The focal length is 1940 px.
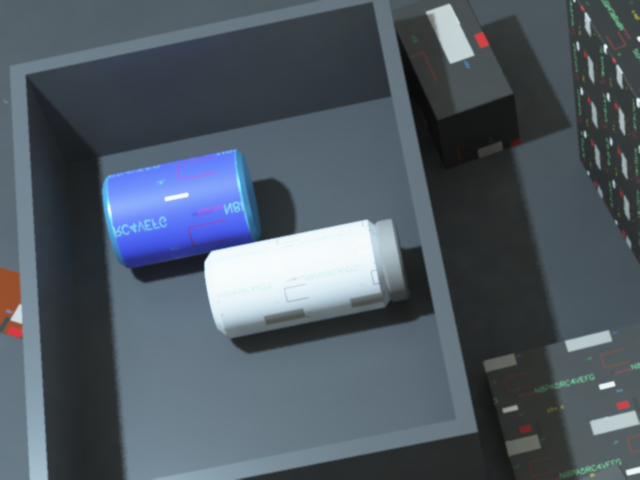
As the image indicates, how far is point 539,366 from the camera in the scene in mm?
1402

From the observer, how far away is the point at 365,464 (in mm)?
1280

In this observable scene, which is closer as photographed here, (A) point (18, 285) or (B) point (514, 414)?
(B) point (514, 414)

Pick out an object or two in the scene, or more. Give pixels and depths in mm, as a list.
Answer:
- can [181,209]: 1471 mm
- box [455,80]: 1504 mm

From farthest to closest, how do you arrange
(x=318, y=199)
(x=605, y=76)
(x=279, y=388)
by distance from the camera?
(x=318, y=199)
(x=279, y=388)
(x=605, y=76)

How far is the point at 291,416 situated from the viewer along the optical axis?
1.430m

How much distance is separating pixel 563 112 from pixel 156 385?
1.288 feet

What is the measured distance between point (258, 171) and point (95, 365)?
21.1 cm

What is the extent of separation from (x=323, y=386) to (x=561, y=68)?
34.4 cm

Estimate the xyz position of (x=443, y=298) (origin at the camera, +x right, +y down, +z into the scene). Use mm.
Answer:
(85, 40, 1328)

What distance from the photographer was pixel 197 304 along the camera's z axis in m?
1.501

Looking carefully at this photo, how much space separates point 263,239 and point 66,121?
188mm

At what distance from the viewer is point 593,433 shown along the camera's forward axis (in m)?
1.364

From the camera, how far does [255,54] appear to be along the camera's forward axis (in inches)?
59.96

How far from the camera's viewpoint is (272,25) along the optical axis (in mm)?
1498

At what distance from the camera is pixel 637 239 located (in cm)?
143.4

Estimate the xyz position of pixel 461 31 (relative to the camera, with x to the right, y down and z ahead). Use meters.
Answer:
(0.112, -0.165, 1.531)
